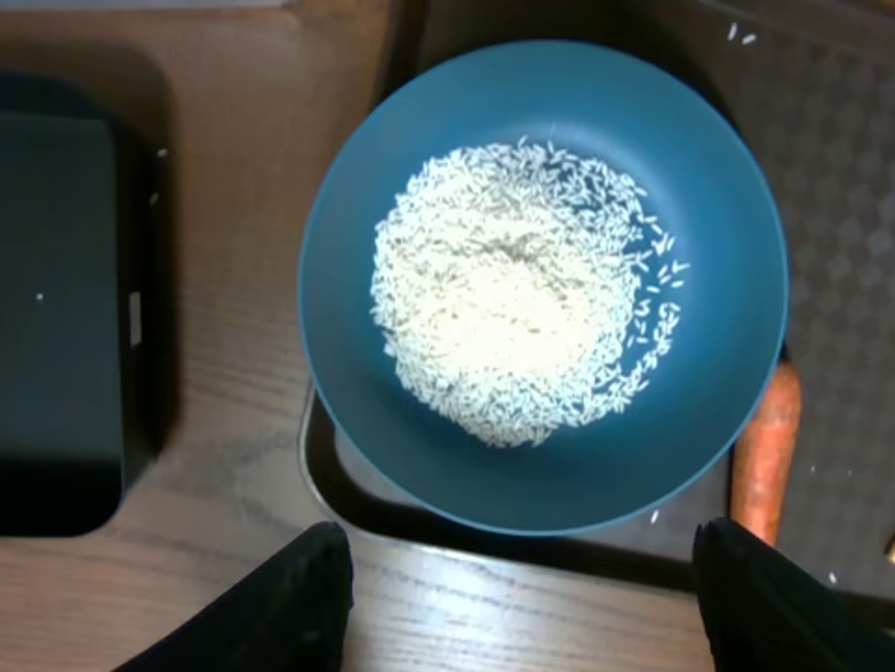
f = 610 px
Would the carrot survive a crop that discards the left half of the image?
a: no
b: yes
b

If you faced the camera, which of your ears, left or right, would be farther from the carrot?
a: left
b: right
b

